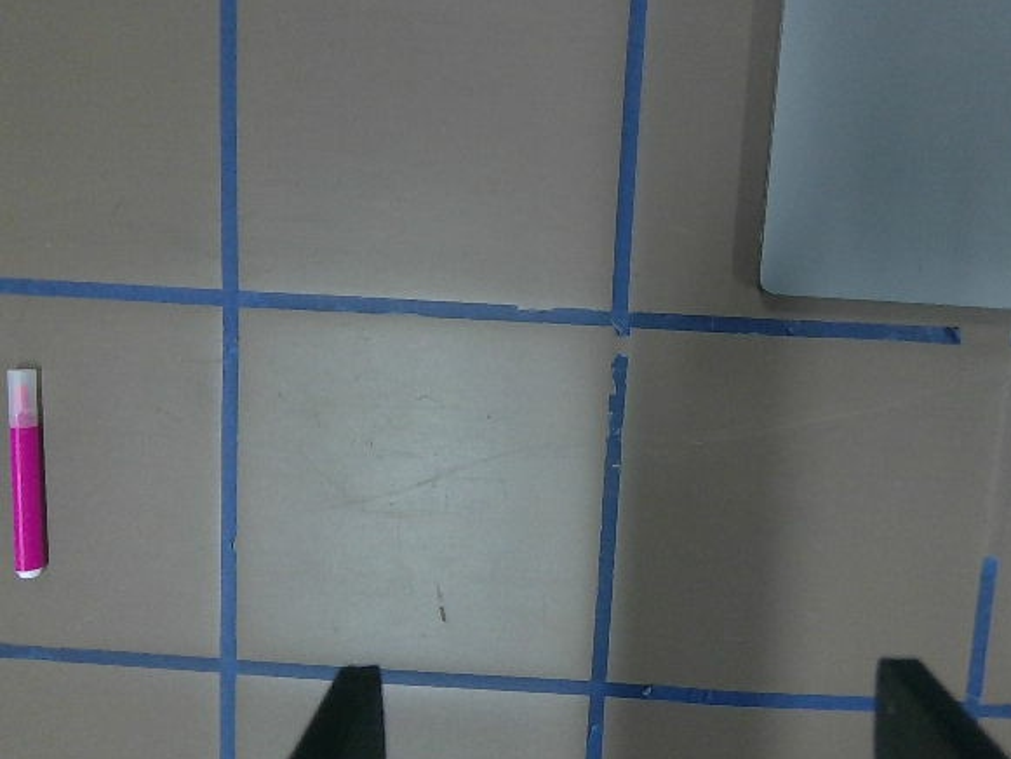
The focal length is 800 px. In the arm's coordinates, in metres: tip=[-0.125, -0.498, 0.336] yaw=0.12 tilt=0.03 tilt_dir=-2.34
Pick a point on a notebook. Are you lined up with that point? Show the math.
Notebook: pixel (942, 133)
Spot straight below the gripper: (594, 415)
Error right in the image ≈ 0.200 m
Error up in the image ≈ 0.162 m
Image right, in the arm's axes = (cos(yaw), sin(yaw)) = (cos(0.12), sin(0.12)) = (0.993, 0.120)
Image up, in the arm's axes = (-sin(yaw), cos(yaw)) = (-0.120, 0.993)
Move = error right × image right + error up × image up = 0.200 × (0.993, 0.120) + 0.162 × (-0.120, 0.993) = (0.179, 0.185) m
Target = tip + move = (-0.125, -0.498) + (0.179, 0.185) = (0.054, -0.313) m
Distance to move = √(0.179² + 0.185²) = 0.257 m
Lined up (within 0.02 m)? 0.257 ≥ 0.02, so no
